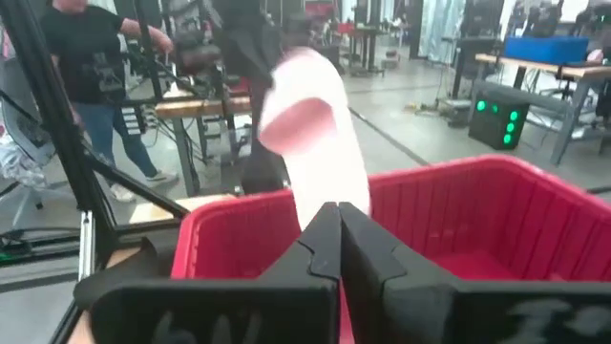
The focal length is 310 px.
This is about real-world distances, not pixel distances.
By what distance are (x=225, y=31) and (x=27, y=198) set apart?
2.84m

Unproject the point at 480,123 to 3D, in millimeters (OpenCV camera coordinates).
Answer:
(2082, -564, 3666)

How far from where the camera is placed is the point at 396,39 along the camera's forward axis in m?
5.59

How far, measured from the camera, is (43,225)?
2.07m

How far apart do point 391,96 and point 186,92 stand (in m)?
4.00

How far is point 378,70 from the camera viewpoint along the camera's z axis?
19.545ft

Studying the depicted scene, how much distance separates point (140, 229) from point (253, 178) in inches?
11.69

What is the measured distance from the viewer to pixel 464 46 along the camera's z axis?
13.923 feet

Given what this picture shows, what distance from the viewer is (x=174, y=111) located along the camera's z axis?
5.827ft

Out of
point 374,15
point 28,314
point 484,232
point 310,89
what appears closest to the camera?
point 310,89

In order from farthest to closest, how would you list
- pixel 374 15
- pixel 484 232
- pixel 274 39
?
pixel 374 15, pixel 484 232, pixel 274 39

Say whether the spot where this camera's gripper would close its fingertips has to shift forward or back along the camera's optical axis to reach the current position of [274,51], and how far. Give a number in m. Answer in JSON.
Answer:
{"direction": "forward", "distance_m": 0.281}

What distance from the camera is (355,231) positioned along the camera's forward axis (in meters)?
0.08

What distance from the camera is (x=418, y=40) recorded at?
543.6cm

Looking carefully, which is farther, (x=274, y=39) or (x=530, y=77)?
(x=530, y=77)

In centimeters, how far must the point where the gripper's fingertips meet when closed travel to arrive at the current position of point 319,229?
2.6

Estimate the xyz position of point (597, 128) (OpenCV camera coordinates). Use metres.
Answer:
(3.152, -0.461, 3.329)

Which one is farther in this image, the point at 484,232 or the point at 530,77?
the point at 530,77

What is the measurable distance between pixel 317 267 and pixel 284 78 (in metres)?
0.32

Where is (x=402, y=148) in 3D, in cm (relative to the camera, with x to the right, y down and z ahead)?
(111.8, -26.1, 357.0)

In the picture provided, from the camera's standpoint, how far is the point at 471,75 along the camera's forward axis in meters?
4.41

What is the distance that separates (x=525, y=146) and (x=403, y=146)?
1.37 metres

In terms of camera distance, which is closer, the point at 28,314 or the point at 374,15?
the point at 28,314

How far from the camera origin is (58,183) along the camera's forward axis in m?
2.46

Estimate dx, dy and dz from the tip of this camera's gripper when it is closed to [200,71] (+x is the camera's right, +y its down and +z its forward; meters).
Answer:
(-0.143, -0.147, 0.288)

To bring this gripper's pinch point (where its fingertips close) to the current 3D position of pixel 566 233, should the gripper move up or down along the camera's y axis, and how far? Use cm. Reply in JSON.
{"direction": "down", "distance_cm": 7.6}

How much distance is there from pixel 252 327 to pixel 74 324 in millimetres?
670
